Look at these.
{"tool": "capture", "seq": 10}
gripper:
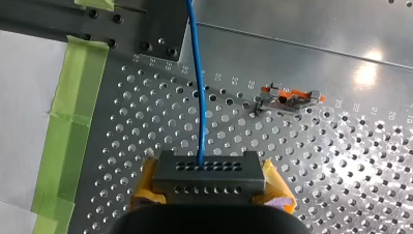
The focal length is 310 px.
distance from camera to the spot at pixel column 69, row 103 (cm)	37
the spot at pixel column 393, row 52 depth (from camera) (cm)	35
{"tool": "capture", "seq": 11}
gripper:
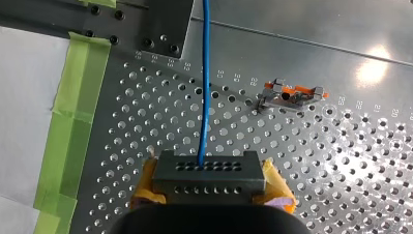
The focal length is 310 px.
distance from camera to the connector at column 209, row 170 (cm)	12
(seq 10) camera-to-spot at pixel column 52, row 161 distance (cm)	37
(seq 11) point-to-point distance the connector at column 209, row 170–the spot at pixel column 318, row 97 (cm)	11
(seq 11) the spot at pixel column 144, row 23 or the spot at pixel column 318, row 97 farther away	spot at pixel column 144, row 23
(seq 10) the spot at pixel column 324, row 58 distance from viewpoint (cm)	36
